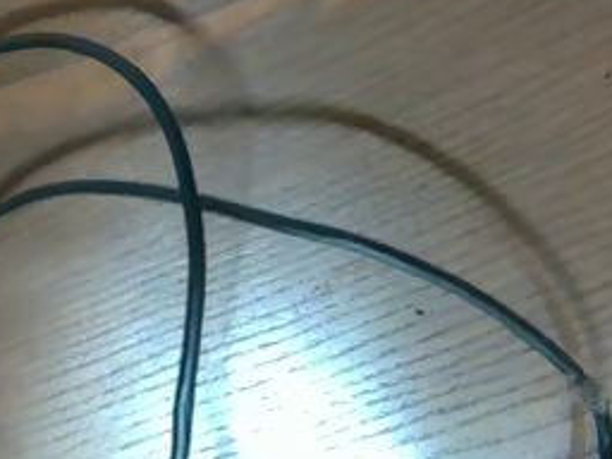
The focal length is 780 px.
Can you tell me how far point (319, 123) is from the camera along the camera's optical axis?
9.52 inches

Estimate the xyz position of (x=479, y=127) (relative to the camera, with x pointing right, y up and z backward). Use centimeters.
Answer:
(5.1, 3.1, -24.2)

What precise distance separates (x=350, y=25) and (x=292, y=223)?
6.3 cm

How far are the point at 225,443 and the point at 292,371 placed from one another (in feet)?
0.117

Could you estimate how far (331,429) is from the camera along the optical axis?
26.6cm

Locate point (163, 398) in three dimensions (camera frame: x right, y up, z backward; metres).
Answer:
(-0.049, -0.058, -0.264)

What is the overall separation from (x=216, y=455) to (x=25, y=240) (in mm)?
99

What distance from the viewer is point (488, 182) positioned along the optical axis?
0.246 meters

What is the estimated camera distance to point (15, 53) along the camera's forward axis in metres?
0.236

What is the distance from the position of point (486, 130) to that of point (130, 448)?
0.522ft

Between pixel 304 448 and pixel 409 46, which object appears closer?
pixel 409 46

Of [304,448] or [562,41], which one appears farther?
[304,448]

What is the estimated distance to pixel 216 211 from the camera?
9.77 inches

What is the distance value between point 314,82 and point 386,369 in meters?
0.096

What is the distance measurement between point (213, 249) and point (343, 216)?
0.140 feet

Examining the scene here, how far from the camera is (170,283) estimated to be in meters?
0.254

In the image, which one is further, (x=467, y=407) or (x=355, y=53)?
(x=467, y=407)

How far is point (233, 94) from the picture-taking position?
239 mm

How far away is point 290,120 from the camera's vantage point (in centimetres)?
24.2

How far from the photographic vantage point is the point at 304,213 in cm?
24.9

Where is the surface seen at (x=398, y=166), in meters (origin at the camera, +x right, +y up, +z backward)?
(0.027, 0.020, -0.245)
